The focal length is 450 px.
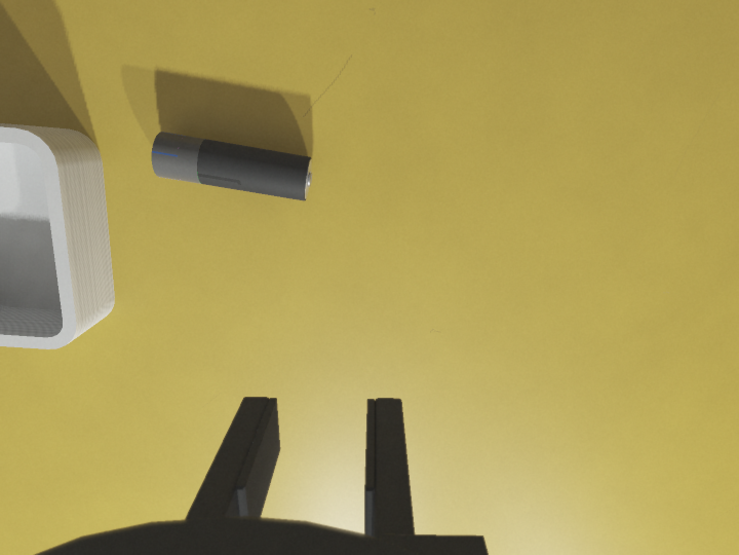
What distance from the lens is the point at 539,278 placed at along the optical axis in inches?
9.73

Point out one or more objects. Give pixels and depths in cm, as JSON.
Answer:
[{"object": "battery", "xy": [231, 165], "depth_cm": 20.6}, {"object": "tray", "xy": [71, 234], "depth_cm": 20.4}]

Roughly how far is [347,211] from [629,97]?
14.8cm

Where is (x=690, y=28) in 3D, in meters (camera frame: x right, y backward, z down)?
(0.149, -0.211, -0.116)

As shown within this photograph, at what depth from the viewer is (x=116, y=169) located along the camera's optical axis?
226 mm

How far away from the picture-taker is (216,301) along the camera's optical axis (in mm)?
248

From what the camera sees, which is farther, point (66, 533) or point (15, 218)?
point (66, 533)

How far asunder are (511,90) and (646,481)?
0.837ft

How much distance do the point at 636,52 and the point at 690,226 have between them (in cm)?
9.4

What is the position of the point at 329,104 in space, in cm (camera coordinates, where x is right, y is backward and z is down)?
(-1.9, -21.9, -8.3)

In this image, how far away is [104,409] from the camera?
0.876 ft

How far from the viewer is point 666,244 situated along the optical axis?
0.243 metres

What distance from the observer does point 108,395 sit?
264 mm

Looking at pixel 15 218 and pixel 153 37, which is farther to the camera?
pixel 15 218

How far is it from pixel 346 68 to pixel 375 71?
0.045 feet

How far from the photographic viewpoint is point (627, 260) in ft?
0.804

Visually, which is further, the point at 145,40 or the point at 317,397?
the point at 317,397

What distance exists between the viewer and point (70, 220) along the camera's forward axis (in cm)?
20.3
